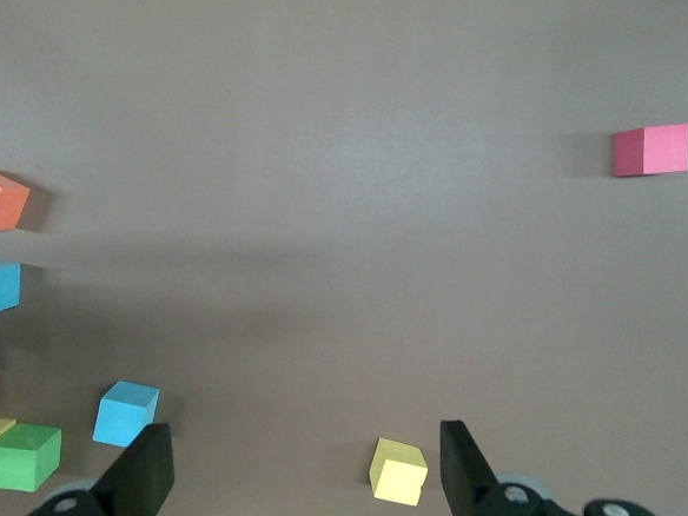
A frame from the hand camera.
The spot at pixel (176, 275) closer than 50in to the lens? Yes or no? Yes.
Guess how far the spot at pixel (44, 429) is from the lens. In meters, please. Depth: 0.635m.
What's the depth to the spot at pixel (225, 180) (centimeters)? I'd estimate 61.5cm.
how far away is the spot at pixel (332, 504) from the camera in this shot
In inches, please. The spot at pixel (332, 504) sits about 27.0in away.
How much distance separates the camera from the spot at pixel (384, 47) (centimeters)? I'd say 60.7cm.
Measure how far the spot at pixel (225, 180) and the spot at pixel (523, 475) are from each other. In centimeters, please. roughly 62.6cm
